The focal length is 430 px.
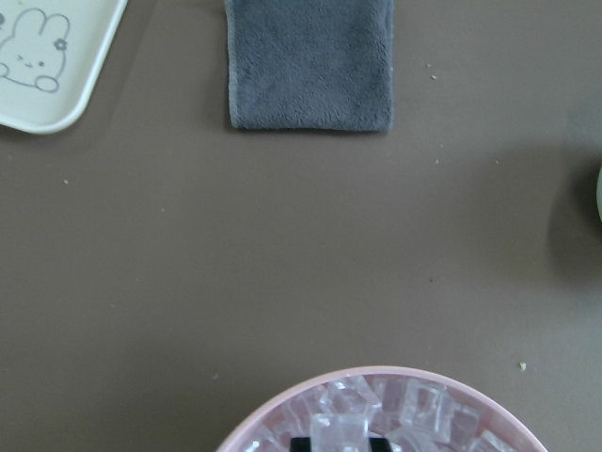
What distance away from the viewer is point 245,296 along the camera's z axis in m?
0.311

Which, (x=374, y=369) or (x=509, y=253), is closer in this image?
(x=374, y=369)

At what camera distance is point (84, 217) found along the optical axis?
317 millimetres

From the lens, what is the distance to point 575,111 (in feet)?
1.119

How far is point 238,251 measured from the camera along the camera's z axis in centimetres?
31.6

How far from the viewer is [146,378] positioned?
11.81 inches

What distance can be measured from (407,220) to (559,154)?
0.131 m

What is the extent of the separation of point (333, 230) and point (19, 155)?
0.240 m

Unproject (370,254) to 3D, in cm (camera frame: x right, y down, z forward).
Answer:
(5.0, 2.2, 31.8)

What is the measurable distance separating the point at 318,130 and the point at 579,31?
23.2 cm

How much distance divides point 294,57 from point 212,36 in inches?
2.75

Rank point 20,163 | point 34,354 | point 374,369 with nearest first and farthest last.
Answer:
point 374,369 < point 34,354 < point 20,163

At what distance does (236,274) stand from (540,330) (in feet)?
0.729

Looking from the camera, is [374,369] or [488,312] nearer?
[374,369]

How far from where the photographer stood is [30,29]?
13.29 inches

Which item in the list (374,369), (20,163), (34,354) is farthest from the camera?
(20,163)

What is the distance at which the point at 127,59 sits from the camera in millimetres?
337

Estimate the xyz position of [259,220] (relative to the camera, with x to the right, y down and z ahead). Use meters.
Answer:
(-0.032, -0.003, 0.320)

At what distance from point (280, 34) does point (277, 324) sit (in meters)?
0.218

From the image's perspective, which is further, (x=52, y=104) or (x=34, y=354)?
(x=52, y=104)

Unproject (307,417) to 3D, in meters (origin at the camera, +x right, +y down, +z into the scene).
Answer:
(0.003, 0.104, 0.235)

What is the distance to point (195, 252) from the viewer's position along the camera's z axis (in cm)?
31.5

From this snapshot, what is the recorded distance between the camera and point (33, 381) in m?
0.298
